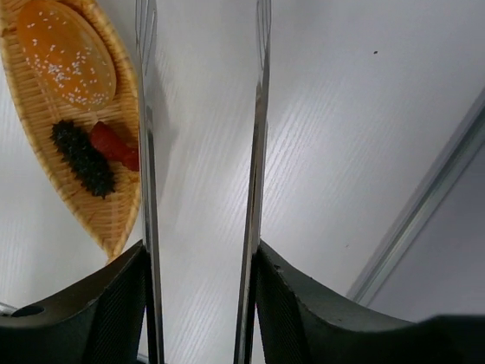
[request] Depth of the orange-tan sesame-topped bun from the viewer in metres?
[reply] 0.232
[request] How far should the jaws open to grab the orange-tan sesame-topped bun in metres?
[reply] 0.051
